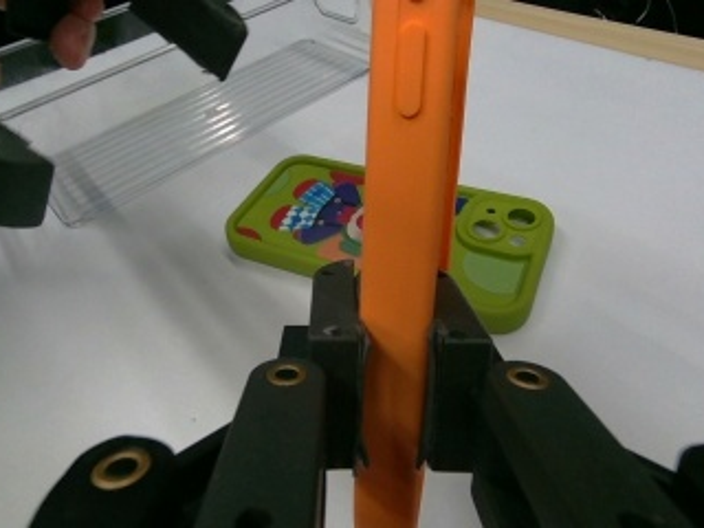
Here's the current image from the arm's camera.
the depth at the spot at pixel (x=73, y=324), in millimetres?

It's about 225 mm away.

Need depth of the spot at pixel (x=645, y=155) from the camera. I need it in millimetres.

It's about 266 mm away.

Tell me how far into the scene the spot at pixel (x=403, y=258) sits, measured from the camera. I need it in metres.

Maybe 0.074 m.

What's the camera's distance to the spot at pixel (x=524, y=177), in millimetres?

I'd say 263 mm.

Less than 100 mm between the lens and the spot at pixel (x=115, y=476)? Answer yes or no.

yes

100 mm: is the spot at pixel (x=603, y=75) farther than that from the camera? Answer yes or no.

yes

